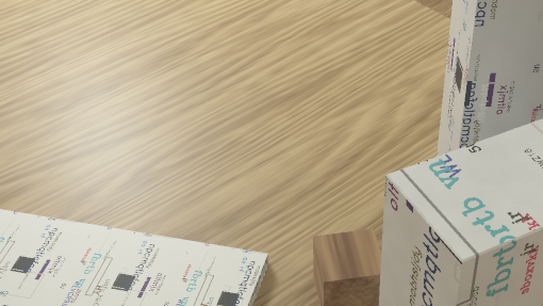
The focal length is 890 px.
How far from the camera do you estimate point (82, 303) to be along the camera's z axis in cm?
55.4

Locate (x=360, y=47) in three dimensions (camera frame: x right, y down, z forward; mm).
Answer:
(78, -93, 779)

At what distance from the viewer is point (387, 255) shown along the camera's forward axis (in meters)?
0.445

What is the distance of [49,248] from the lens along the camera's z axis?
0.592 meters

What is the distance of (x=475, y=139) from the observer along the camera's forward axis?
21.08 inches

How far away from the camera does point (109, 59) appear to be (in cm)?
78.0

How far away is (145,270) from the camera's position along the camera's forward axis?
573 mm

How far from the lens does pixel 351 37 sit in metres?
0.791

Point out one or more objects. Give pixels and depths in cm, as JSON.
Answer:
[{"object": "block", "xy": [347, 275], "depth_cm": 52.2}]

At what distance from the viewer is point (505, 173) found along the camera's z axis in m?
0.413

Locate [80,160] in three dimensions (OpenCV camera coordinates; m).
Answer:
(-0.142, 0.006, 0.677)
